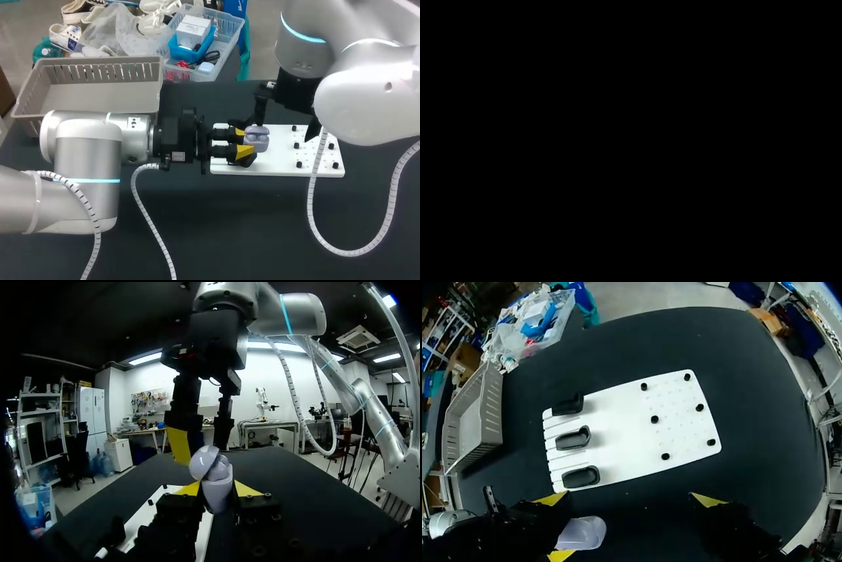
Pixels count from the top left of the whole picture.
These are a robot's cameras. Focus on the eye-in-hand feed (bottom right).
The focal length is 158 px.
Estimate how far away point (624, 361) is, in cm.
28.8
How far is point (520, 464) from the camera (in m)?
0.275
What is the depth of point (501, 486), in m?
0.273
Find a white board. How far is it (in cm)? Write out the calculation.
Position in the image: (634, 424)
Edges: (616, 386), (640, 477)
Apparent span = sqrt((640 - 616)^2 + (477 - 386)^2) = 94 px
Physical span ≈ 16.0 cm
Distance = focal length * physical span / apparent span = 158 * 16.0 / 94 = 26.9 cm
